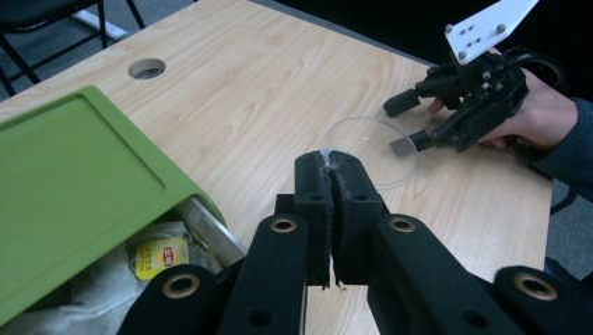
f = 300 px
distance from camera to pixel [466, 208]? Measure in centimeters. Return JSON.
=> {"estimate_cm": 30.9}
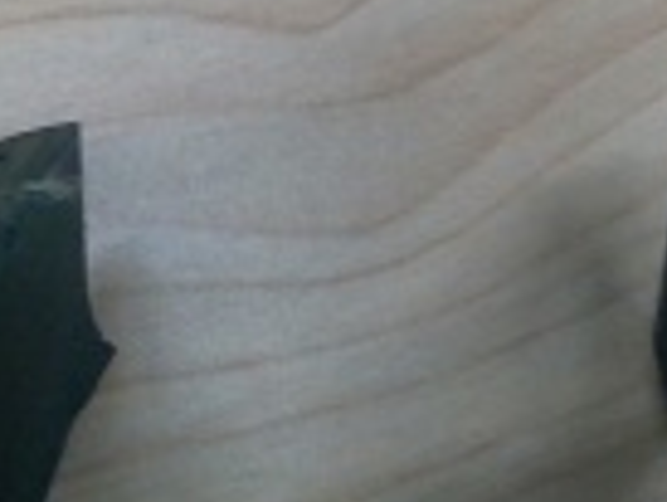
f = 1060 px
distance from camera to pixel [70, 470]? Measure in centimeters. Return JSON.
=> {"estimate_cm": 10.6}
